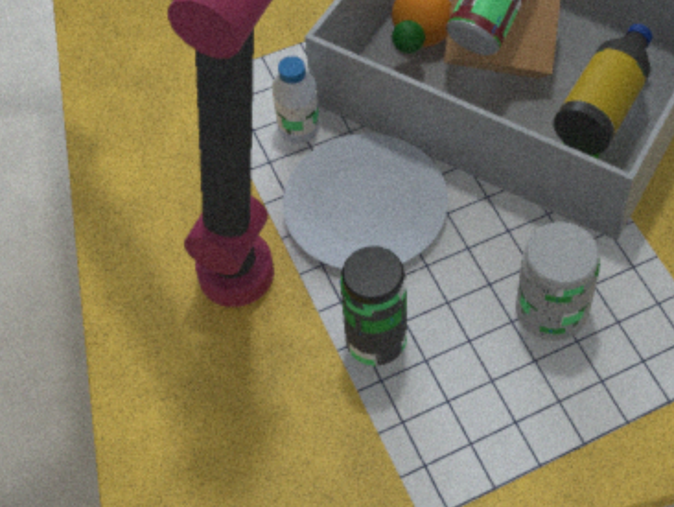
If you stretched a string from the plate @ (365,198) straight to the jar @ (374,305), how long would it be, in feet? 0.8
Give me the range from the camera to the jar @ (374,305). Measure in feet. 3.9
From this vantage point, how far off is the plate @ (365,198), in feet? 4.6
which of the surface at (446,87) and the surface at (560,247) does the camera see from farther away surface at (446,87)
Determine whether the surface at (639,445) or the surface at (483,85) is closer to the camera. surface at (639,445)
